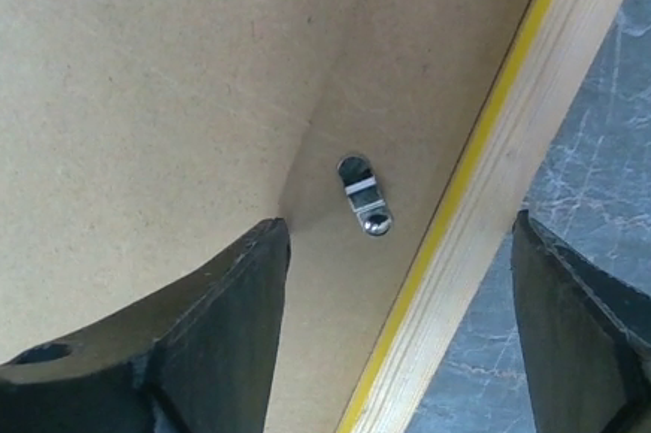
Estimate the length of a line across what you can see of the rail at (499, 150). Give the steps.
Actual span ≈ 1.8 cm
Edge pixels: (470, 136), (536, 168)
Span in pixels = √((536 − 470)² + (168 − 136)²) = 73 px
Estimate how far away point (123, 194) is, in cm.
15.0
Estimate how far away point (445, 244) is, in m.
0.161
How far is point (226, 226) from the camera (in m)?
0.157
